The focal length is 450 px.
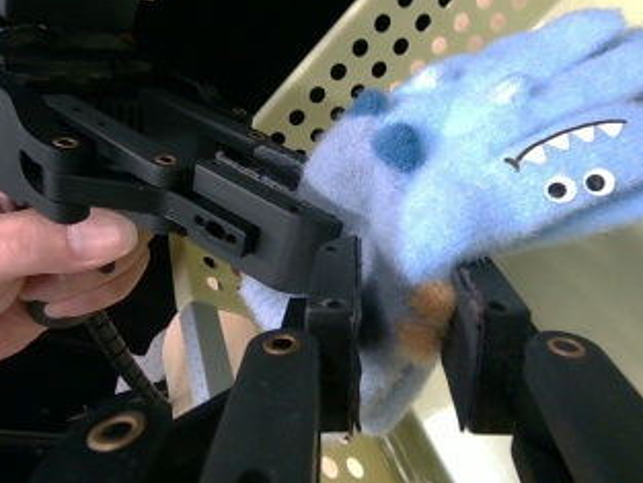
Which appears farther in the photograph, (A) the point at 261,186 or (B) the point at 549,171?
(A) the point at 261,186

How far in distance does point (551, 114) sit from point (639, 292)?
0.111 m

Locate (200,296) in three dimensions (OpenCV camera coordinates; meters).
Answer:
(-0.053, 0.024, 0.200)

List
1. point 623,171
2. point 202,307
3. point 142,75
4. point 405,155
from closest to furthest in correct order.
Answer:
point 623,171 < point 405,155 < point 142,75 < point 202,307

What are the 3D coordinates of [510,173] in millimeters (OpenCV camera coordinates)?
(36, -13, 83)

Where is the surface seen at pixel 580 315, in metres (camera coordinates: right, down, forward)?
(0.101, 0.029, 0.167)

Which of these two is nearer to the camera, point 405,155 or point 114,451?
point 114,451

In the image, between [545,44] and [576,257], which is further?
[576,257]

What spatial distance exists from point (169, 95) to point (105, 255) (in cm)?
6.3

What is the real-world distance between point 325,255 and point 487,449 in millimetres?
130

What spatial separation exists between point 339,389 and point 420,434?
0.141 meters

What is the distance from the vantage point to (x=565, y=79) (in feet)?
0.281

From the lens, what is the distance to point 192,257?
212 millimetres

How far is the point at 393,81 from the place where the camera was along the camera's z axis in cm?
22.9

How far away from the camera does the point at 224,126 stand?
15.5cm

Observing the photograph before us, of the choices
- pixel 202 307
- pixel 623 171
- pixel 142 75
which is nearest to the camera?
pixel 623 171

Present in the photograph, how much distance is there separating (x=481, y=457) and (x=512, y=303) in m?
0.129

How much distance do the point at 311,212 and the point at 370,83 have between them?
0.139 meters

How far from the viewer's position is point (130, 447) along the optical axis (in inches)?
2.08

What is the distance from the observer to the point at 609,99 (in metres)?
0.081

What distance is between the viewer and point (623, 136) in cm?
7.5

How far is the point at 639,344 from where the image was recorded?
150mm

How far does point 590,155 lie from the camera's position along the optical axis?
0.077m
